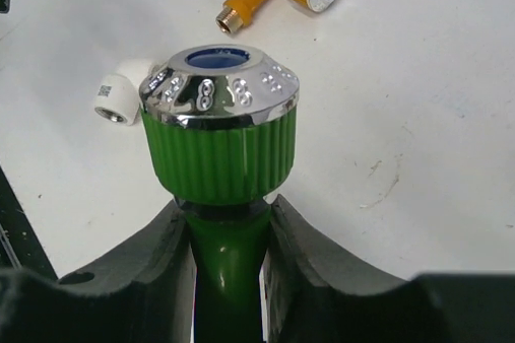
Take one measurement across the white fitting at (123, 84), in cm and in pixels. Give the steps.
Physical span ≈ 5.5 cm
Edges: (111, 120), (133, 60)
Apparent span = sqrt((133 - 111)^2 + (120 - 60)^2) = 64 px
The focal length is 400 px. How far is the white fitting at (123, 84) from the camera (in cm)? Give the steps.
Depth = focal length * physical span / apparent span = 400 * 5.5 / 64 = 34.4 cm
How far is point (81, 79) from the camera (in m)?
0.382
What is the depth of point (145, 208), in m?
0.311
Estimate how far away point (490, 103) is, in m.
0.268
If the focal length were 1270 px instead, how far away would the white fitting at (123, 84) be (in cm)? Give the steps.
Depth = focal length * physical span / apparent span = 1270 * 5.5 / 64 = 109.1 cm
